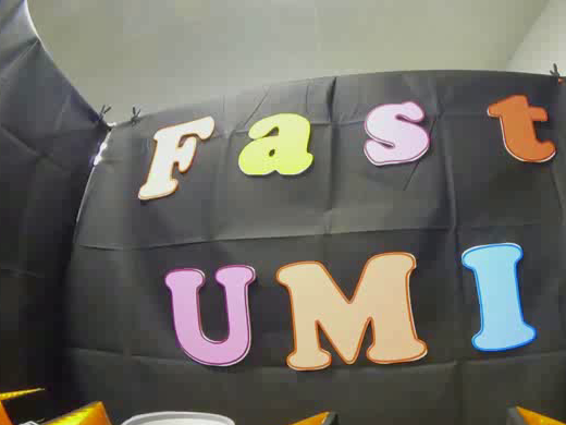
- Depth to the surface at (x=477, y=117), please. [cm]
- 93.4cm.
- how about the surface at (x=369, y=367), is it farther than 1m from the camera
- No.
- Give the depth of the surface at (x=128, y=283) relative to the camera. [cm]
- 108.3cm.
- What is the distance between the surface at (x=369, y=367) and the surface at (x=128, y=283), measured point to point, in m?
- 0.826m.
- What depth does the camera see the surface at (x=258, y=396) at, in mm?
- 831mm.
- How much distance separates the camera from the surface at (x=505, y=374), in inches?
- 25.5in.
